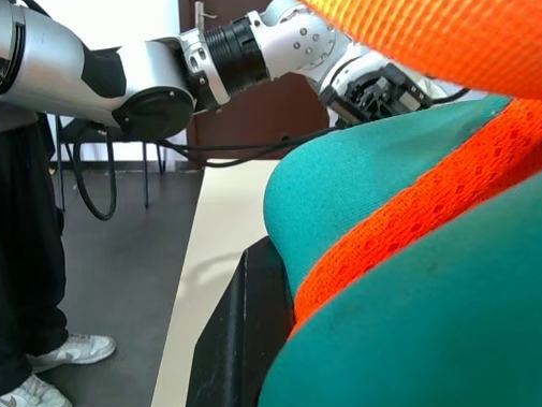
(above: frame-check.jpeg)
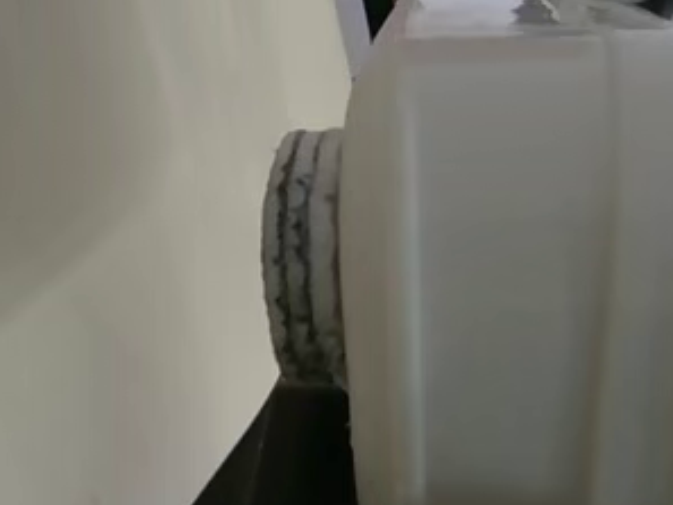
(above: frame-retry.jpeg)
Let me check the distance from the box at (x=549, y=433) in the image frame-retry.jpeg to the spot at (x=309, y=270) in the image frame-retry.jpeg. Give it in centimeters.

That's roughly 2.2 centimetres.

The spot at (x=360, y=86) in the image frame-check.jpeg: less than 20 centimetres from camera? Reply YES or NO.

NO

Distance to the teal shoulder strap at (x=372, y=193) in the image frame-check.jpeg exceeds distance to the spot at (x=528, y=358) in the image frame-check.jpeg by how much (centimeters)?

Looks like 2.5 centimetres.

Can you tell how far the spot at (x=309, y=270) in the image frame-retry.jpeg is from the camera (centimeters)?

The depth is 6.8 centimetres.

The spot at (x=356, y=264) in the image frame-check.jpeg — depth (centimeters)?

Depth: 6.2 centimetres.

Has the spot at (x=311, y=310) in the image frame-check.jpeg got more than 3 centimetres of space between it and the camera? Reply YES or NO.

YES

